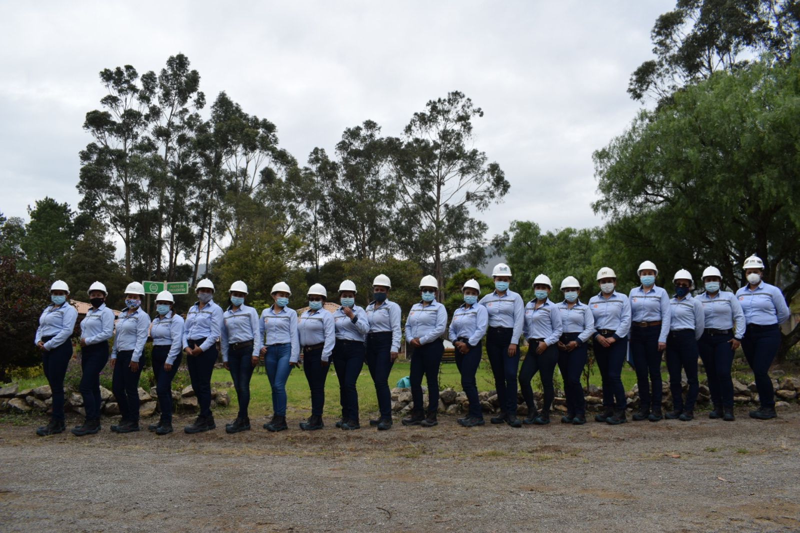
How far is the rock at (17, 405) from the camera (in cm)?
968.8
